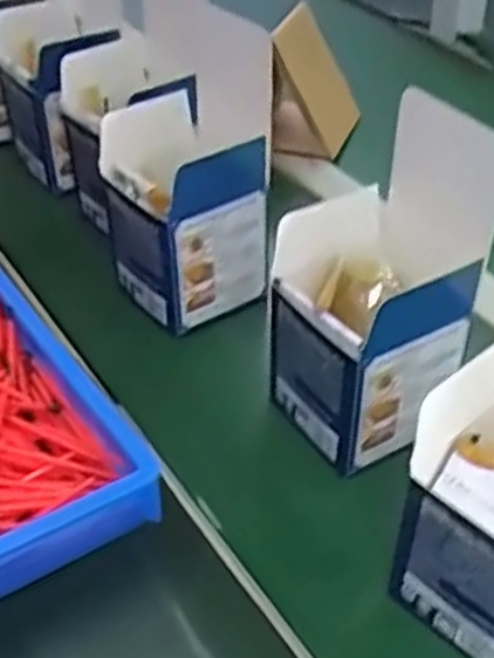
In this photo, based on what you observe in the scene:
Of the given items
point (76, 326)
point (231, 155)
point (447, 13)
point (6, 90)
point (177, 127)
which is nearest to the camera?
point (231, 155)

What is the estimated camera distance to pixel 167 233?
0.55 metres

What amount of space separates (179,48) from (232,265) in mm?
186

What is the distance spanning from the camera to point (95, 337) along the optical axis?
0.66 m

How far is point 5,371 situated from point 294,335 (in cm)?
17.4

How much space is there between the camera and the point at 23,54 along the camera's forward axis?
0.79m

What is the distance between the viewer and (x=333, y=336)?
0.44m

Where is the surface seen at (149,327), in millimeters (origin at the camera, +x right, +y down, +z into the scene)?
(-73, -1, 641)

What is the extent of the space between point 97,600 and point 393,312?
0.697 feet

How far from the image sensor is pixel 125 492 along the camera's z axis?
417 mm

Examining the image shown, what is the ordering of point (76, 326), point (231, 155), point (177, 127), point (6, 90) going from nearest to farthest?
point (231, 155)
point (177, 127)
point (76, 326)
point (6, 90)

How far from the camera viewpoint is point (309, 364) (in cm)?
47.3

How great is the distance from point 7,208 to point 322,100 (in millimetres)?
307

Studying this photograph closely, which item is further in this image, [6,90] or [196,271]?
[6,90]

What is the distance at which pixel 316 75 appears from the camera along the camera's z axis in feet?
2.54

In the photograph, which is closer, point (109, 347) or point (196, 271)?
point (196, 271)

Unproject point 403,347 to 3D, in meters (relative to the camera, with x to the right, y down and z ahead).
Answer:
(0.082, 0.010, 0.448)

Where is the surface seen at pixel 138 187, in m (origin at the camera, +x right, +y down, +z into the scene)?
(-0.071, -0.092, 0.574)

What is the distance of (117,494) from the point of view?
0.41m

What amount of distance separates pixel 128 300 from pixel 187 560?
0.817 feet

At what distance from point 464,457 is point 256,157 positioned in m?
0.26

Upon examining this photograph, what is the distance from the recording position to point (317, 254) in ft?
1.63
